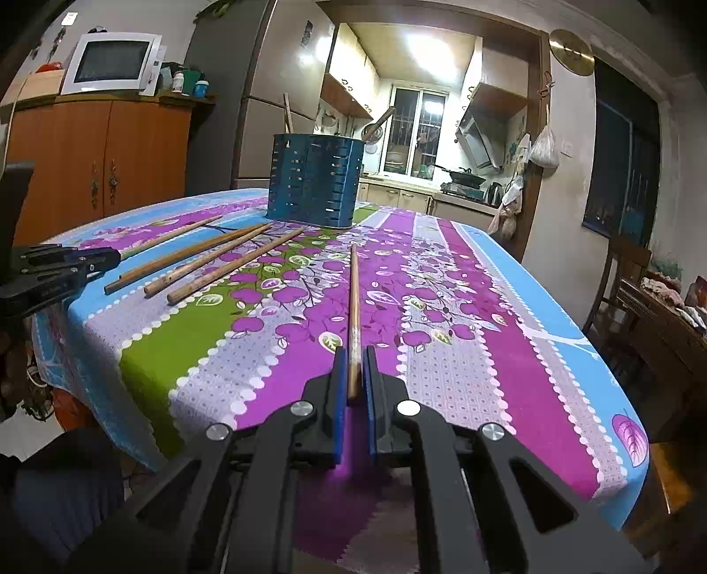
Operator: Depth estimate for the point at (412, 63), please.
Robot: 2252 mm.
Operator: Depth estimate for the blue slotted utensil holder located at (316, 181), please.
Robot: 375 mm.
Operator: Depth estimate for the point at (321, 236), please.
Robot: 354 mm.
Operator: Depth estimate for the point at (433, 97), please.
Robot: 2930 mm.
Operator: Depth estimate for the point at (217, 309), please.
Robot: 160 mm.
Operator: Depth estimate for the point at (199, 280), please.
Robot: 179 mm.
